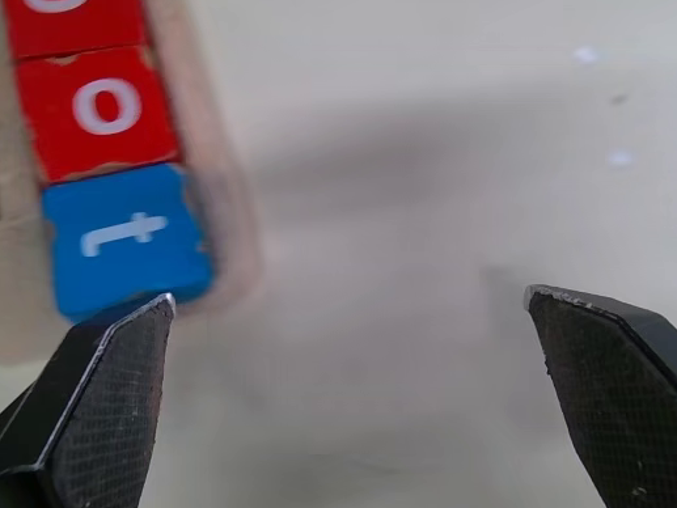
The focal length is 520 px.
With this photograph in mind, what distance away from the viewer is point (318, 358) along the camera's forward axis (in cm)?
11.9

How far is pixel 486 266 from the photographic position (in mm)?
132

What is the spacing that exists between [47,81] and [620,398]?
13.0 centimetres

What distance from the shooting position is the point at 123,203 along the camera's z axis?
0.360ft

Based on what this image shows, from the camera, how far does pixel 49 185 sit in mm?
110

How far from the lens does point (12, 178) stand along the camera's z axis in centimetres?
11.4

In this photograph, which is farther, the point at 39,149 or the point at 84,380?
the point at 39,149

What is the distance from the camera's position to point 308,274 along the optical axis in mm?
125

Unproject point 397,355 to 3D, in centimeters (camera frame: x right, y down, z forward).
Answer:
(1.4, 2.4, 12.2)

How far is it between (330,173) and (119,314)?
0.07 meters

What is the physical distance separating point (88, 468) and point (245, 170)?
0.275 feet

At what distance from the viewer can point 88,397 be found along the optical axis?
6.1 centimetres

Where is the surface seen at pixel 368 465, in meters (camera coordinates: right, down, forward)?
(0.006, 0.046, 0.111)

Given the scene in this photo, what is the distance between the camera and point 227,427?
0.11 metres

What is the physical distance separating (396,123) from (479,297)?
0.169 ft

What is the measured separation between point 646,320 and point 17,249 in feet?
0.40

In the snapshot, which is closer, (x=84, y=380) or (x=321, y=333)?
(x=84, y=380)

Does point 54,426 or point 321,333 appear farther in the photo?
point 321,333

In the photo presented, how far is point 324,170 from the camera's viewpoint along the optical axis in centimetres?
13.4

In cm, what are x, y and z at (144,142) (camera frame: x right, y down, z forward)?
(-4.5, -2.6, 11.6)

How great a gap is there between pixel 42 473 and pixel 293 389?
6.6 cm
